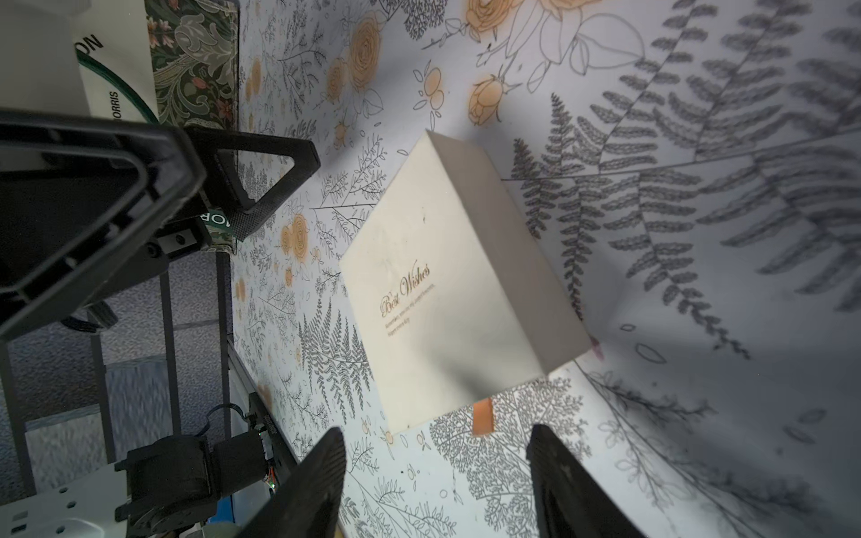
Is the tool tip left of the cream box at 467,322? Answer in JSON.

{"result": true}

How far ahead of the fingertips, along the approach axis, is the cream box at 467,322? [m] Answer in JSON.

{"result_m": 0.022}

